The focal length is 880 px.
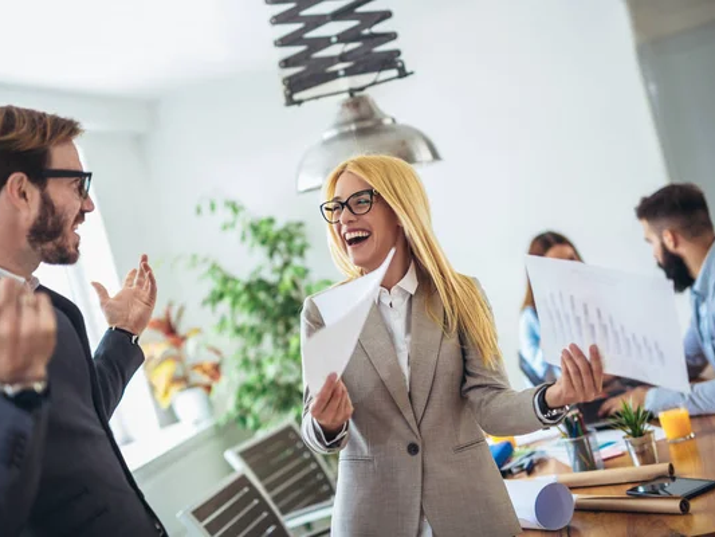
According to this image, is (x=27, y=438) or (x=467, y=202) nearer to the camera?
(x=27, y=438)

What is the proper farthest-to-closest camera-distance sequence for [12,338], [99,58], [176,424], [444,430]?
1. [176,424]
2. [99,58]
3. [444,430]
4. [12,338]

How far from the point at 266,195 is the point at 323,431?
11.7 ft

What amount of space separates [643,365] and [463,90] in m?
3.12

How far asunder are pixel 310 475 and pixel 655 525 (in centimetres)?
245

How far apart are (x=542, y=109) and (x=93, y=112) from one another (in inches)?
92.2

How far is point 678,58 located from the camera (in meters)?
4.32

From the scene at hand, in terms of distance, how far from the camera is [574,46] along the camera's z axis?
4.41 m

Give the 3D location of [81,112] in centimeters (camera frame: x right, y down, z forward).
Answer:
(-142, -80, 451)

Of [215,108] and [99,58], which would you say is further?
[215,108]

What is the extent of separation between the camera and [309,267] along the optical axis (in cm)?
506

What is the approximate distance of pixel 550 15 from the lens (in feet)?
14.6

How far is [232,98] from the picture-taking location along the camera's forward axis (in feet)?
16.9

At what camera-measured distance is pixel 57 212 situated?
153cm

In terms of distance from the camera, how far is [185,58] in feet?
14.7

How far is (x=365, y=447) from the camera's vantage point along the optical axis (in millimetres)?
1795

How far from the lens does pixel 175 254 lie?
5277mm

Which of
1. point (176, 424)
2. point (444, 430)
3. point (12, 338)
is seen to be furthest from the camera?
point (176, 424)

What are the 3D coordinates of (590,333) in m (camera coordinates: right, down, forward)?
(0.45, 0.13, 1.70)

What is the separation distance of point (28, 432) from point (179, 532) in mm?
3372

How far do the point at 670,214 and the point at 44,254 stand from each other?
214 cm

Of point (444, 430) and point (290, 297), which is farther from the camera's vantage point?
point (290, 297)

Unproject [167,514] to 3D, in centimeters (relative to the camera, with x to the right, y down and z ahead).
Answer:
(-93, 120, 428)
